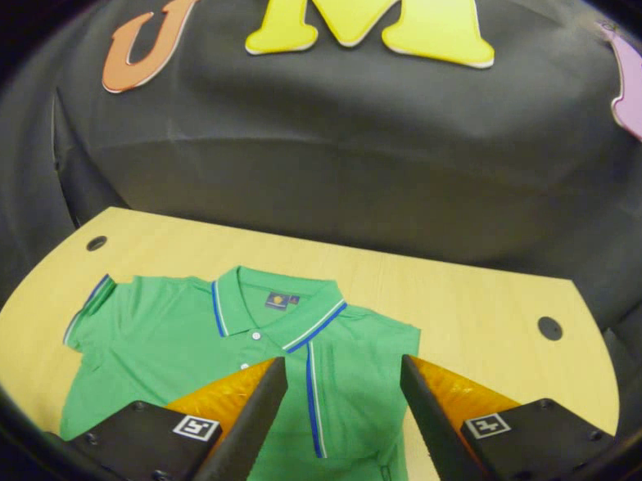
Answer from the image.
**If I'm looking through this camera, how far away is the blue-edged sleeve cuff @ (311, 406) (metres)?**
0.21 m

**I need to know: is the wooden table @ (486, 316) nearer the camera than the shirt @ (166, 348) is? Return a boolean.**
false

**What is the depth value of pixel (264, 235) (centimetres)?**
47 cm

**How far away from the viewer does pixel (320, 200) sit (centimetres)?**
42 cm

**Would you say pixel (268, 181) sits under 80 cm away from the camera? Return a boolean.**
true

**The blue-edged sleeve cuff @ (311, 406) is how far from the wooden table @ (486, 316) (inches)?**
11 in

